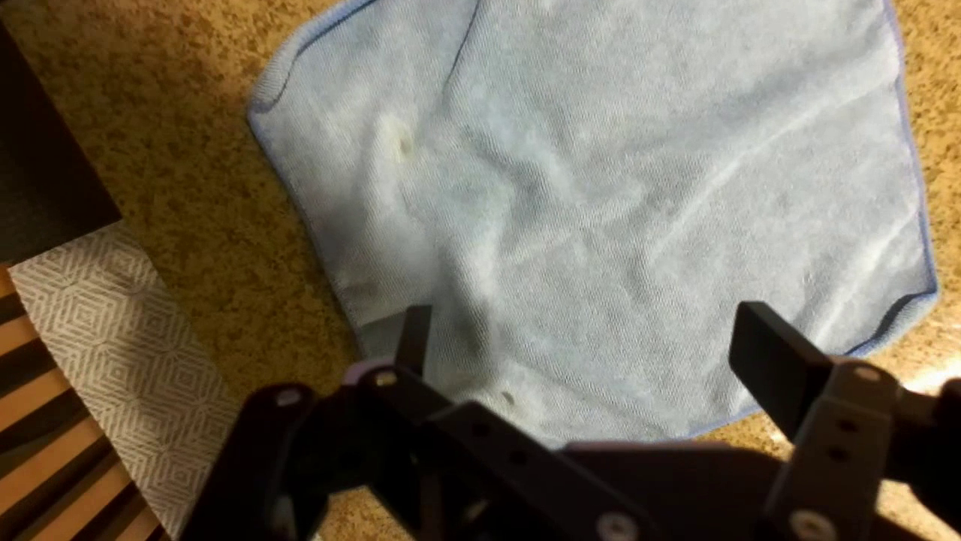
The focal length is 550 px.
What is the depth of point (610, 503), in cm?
7.3
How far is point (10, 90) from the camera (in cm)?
51.8
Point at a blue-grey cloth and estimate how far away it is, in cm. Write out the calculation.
Position in the image: (601, 188)
Endpoints: (307, 223), (927, 223)
Span in pixels = 927 - 307 = 620 px
True span: about 41.7 cm
Depth = focal length * true span / span in pixels = 550 * 41.7 / 620 = 37.0 cm
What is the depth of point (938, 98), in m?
0.355
